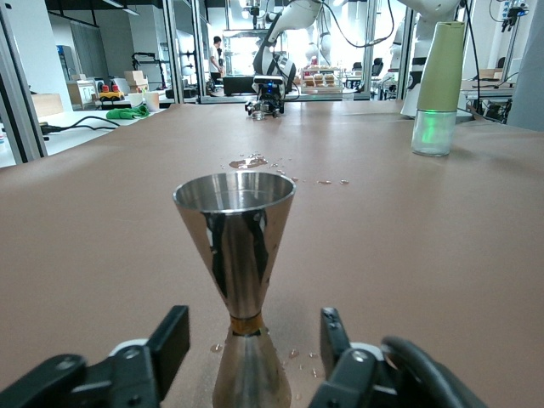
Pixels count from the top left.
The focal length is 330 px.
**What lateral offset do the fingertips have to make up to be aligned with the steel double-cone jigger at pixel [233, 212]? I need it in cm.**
About 0.3 centimetres left, I think.

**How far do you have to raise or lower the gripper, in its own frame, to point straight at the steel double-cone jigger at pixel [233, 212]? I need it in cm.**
Approximately 6.5 centimetres up.

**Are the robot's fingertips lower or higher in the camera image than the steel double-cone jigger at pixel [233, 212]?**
In the camera image, the robot's fingertips appear lower than the steel double-cone jigger at pixel [233, 212].

